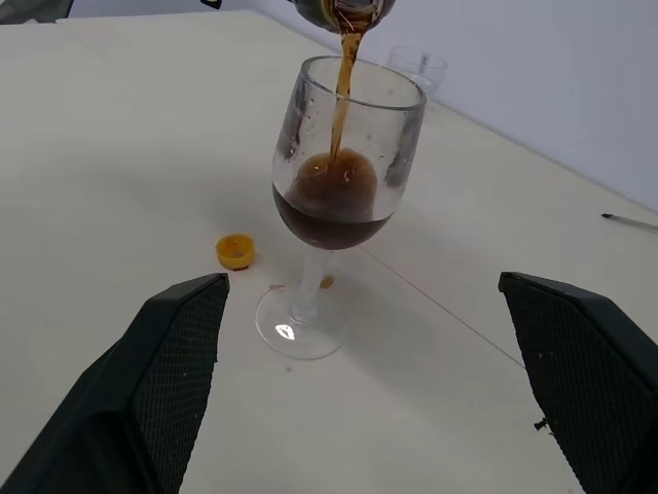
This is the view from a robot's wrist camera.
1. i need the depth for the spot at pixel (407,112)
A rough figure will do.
Around 17 cm.
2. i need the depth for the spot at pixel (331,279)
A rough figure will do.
Around 33 cm.
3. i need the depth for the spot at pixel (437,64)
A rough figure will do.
Around 59 cm.
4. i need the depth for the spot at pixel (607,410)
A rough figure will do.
Around 7 cm.
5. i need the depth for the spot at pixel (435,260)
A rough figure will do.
Around 37 cm.
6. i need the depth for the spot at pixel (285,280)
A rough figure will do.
Around 32 cm.
